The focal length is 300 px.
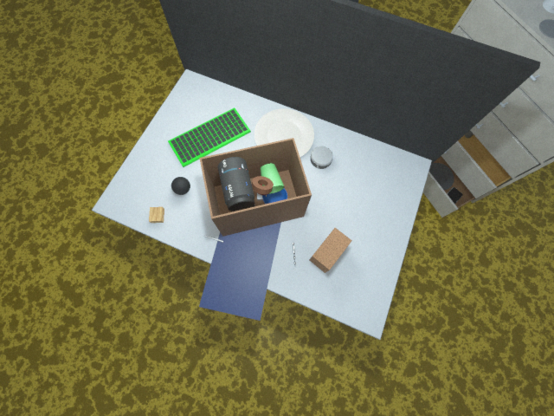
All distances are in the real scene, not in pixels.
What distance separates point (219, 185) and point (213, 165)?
15.4cm

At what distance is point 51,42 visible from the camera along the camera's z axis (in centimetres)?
216.2

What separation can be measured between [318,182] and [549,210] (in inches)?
66.19

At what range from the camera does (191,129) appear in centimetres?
117.1

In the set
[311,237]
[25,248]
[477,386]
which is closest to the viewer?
[311,237]

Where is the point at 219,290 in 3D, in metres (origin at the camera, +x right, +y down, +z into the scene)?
(-0.193, 0.277, 0.990)

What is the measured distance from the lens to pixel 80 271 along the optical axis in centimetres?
164.7

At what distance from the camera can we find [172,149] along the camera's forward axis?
1.142 meters

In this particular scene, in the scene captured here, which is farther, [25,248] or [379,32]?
[25,248]

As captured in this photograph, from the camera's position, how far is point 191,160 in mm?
1127

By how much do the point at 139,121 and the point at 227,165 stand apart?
140.2 centimetres

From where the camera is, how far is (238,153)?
92.7 cm

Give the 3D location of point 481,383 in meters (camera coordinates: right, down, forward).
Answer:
(1.048, 0.897, 1.511)

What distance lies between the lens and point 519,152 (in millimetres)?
1406

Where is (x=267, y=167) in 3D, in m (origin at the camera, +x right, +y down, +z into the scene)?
(-0.033, -0.133, 0.978)

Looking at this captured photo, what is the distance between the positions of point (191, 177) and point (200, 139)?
0.511ft

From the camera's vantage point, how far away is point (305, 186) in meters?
0.910

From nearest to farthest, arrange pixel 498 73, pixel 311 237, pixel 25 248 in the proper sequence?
1. pixel 498 73
2. pixel 311 237
3. pixel 25 248

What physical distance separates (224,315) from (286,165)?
3.094 feet

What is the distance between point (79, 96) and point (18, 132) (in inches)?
17.13

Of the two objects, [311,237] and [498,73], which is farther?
[311,237]

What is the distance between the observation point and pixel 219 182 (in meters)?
1.083

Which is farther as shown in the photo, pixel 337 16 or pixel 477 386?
pixel 477 386
